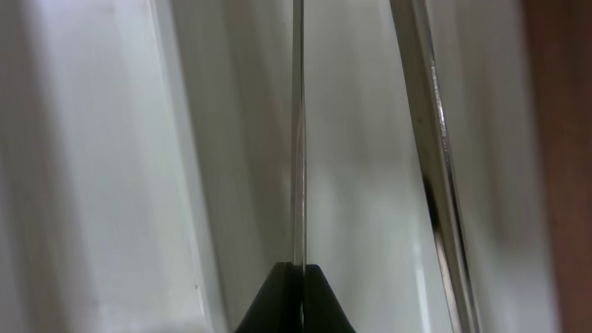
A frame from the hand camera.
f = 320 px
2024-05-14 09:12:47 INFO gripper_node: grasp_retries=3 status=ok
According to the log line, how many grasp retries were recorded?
3 grasp retries
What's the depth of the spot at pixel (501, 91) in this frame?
Depth: 16.0 centimeters.
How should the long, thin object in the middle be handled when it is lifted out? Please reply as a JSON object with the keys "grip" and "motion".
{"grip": "hold firmly by its narrow sides", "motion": "lift slowly and straight up, clear of the dividers"}
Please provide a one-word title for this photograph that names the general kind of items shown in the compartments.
Utensils
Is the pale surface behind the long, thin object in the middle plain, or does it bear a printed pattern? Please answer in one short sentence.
The pale surface is plain and bears no printed pattern.
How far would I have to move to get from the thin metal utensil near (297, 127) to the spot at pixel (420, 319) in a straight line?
Close to 11.7 centimeters.
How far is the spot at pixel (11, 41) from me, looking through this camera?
That's 13.5 centimeters.
